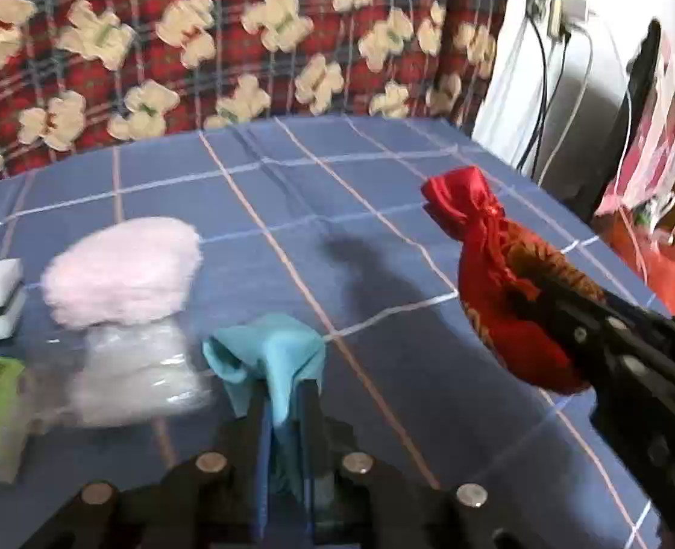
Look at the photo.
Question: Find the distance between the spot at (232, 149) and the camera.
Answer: 32.2cm.

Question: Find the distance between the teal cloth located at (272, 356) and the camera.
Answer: 10.9cm.

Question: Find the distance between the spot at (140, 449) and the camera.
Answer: 11.5cm.

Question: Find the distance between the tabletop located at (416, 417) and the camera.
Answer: 15.0cm.

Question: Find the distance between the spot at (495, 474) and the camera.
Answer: 13.3cm.

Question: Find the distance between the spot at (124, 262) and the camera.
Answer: 13.5cm.

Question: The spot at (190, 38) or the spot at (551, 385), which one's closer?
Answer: The spot at (551, 385).

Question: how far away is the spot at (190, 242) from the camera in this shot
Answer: 16.6cm.

